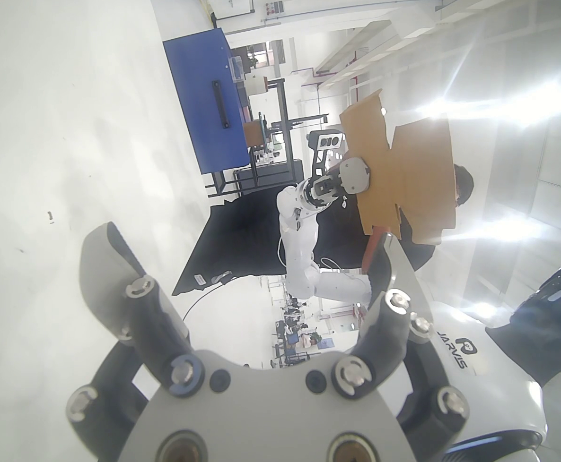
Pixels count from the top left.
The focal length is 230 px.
How far off is the carton at (401, 165) from whoever took this picture (metres)? Digits only.
=> 0.31
Can you tell if point (147, 162) is more than 0.2 m away from the camera? Write 1 for yes and 0 for no.
=> 1
Q: distance between the carton at (401, 165) and point (496, 231) (metres)? Digits only.
=> 5.77
Give me the depth of point (496, 210). Measure in metres. Digits only.
=> 4.34
Going by depth from the camera, is point (480, 254) the nearer one relative to point (493, 352)? Write 1 for yes and 0 for no.
=> 0
